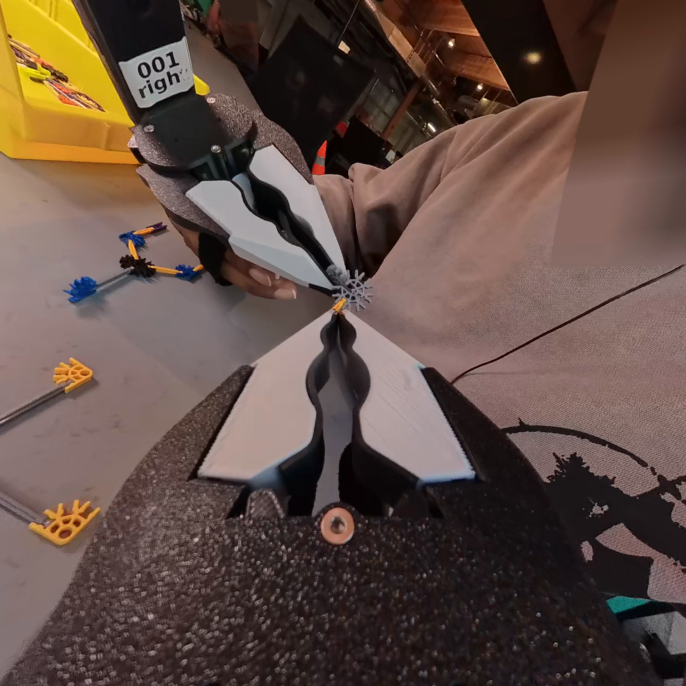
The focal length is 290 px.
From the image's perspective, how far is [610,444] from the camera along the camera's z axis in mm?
164

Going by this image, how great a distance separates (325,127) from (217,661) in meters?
1.185

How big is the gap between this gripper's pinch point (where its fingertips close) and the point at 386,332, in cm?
11.6

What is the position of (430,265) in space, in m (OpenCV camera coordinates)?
(0.079, -0.070, 0.262)

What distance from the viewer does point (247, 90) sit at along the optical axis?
871mm

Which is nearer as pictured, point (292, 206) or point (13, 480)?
point (13, 480)

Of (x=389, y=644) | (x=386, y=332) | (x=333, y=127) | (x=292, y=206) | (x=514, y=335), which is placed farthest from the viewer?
(x=333, y=127)

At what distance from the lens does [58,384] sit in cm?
14.0

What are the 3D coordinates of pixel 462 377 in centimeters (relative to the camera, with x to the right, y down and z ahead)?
(8.9, 2.6, 21.5)

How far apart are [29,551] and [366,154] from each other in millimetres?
3638

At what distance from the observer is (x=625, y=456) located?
6.30 inches

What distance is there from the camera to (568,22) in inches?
120.02

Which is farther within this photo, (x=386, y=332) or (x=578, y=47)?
(x=578, y=47)

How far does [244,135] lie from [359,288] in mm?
123

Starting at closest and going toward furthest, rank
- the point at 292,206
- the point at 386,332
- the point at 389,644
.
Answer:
1. the point at 389,644
2. the point at 292,206
3. the point at 386,332

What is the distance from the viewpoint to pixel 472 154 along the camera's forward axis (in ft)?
0.944

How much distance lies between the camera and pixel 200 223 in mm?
159

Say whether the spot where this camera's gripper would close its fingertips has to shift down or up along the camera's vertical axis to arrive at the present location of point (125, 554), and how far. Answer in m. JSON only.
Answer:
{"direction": "down", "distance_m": 0.052}

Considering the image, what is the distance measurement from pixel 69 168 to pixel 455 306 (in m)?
0.358

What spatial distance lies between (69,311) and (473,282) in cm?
27.6

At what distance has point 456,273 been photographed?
24.6 centimetres

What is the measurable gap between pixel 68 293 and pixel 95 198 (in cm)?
13.9

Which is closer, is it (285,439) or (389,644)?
(389,644)

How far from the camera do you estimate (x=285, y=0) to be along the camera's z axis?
4.120 m

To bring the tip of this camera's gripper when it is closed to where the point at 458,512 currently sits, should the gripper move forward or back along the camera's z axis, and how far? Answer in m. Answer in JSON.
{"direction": "back", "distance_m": 0.095}

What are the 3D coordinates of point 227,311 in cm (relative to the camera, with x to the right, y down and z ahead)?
(-10.2, -2.8, 25.2)

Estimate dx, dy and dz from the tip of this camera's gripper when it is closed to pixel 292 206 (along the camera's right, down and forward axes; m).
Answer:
(-0.029, -0.065, 0.015)
